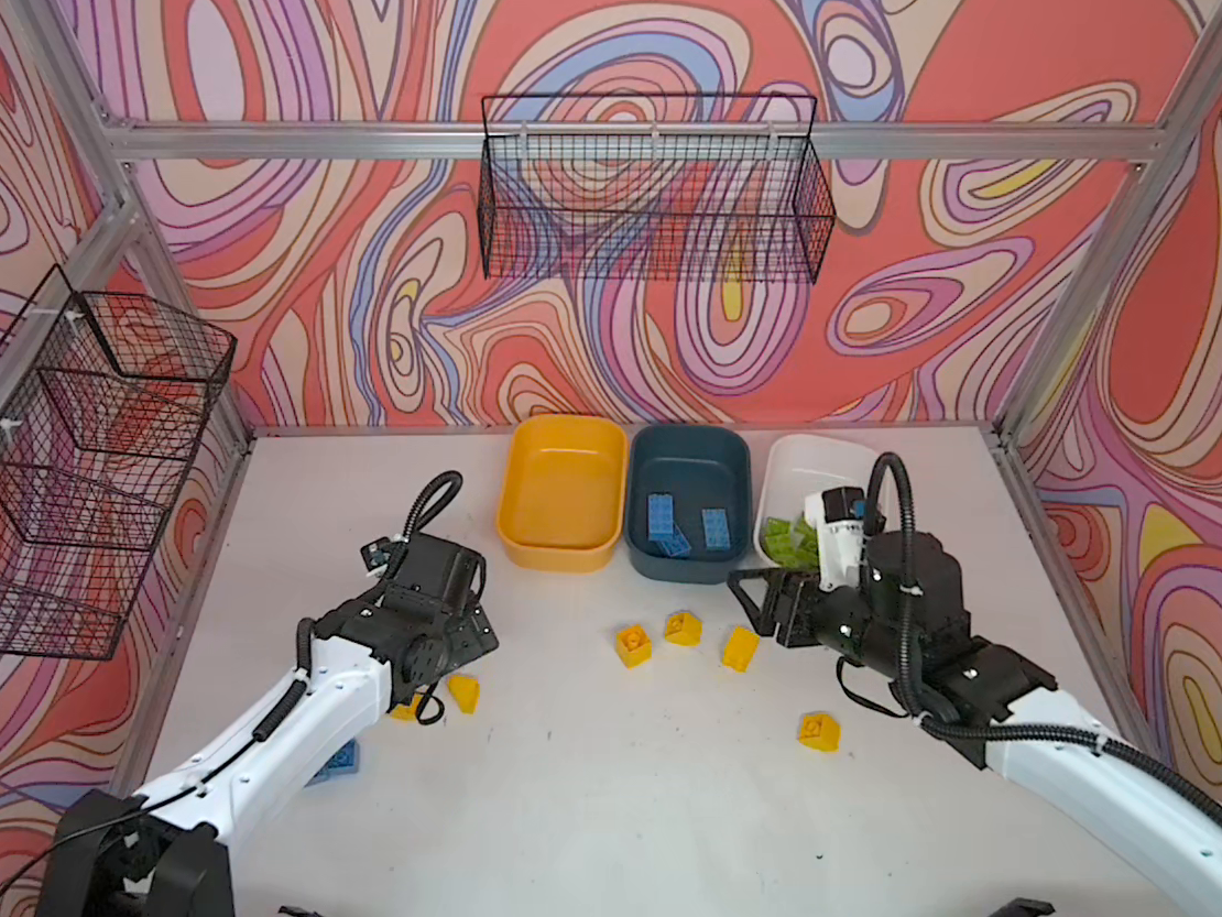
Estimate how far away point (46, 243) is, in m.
0.853
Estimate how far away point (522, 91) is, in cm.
91.5
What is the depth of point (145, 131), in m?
0.920
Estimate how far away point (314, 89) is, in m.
0.911
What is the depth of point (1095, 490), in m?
1.078
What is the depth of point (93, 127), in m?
0.891
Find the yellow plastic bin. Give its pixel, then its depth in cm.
(560, 510), 112.9 cm
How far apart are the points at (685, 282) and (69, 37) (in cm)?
74.7
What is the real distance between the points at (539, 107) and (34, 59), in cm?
52.4
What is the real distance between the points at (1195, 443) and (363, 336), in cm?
105.1
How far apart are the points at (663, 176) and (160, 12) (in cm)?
57.2
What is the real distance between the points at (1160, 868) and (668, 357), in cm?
87.5
